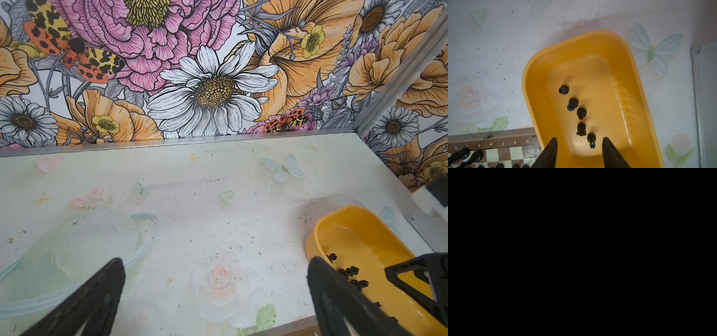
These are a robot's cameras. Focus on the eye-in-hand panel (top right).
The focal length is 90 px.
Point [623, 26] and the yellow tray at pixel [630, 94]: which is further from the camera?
Probably point [623, 26].
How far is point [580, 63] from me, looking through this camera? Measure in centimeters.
I'd say 19.3cm.
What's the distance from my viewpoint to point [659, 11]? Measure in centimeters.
19.0cm or so.
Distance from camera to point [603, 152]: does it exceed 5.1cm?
Yes.
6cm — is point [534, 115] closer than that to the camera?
No.
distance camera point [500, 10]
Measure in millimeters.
I'd say 197mm.
